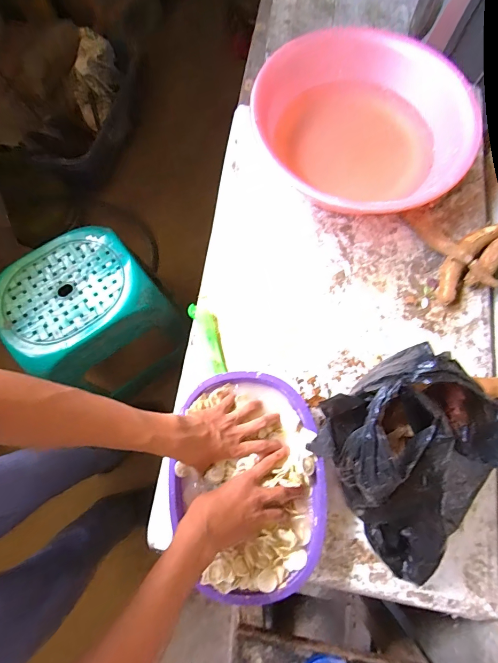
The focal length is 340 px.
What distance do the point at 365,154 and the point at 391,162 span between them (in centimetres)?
6.2

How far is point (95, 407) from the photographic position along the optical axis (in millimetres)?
364

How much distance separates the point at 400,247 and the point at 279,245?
0.244m

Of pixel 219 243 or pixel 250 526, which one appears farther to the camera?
pixel 219 243

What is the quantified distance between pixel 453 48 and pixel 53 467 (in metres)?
1.238

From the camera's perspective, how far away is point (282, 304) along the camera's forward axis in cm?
66.2

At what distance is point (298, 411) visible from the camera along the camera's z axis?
1.727 ft

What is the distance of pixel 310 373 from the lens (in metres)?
0.610

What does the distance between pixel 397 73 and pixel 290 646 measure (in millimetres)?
1065

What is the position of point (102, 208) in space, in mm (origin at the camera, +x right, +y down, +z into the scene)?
(-631, -532, 1477)

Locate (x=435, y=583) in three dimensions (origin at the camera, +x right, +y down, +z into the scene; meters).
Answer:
(0.282, 0.382, 0.517)

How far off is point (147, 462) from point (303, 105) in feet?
3.631

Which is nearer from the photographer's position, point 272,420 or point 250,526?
point 250,526

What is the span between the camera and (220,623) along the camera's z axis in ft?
3.210

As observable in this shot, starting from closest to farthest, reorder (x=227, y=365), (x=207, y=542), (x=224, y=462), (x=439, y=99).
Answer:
(x=207, y=542) < (x=224, y=462) < (x=227, y=365) < (x=439, y=99)

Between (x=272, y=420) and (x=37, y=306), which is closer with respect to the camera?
(x=272, y=420)

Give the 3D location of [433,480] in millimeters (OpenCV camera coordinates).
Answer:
(187, 152, 347)

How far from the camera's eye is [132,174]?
1549 mm

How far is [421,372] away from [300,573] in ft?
1.128

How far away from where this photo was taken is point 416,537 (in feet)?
1.513

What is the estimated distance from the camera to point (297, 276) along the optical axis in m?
0.673

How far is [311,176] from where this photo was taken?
75.4 cm

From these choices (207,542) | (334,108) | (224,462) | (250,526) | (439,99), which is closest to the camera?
(207,542)
